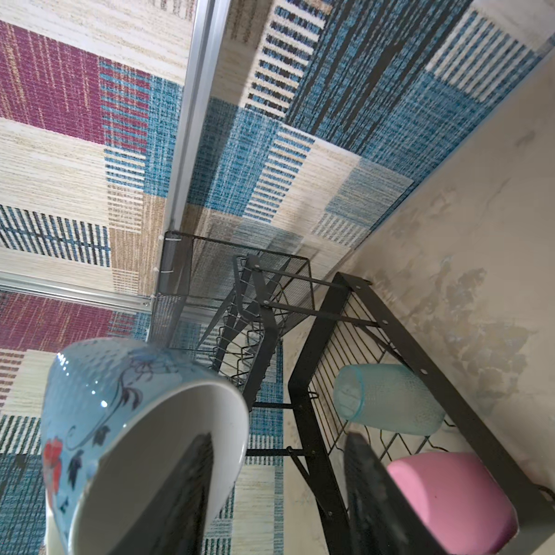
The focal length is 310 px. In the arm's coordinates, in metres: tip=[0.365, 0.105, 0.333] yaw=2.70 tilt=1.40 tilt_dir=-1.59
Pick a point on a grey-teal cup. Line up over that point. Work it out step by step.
Grey-teal cup: at (385, 399)
Spot straight below the gripper: right of the image
Error right in the image ≈ -0.190 m
Error up in the image ≈ 0.096 m
Image right, in the arm's axes = (cos(yaw), sin(yaw)) = (cos(2.70), sin(2.70)) = (-0.904, 0.427)
Image up, in the arm's axes = (-sin(yaw), cos(yaw)) = (-0.427, -0.904)
Move = error right × image right + error up × image up = -0.190 × (-0.904, 0.427) + 0.096 × (-0.427, -0.904) = (0.131, -0.168) m
Goal = tip + move = (0.365, 0.105) + (0.131, -0.168) = (0.496, -0.063) m
Length of the move = √(0.131² + (-0.168)²) = 0.213 m
Lined up before the move (within 0.02 m)? 0.213 ≥ 0.02, so no
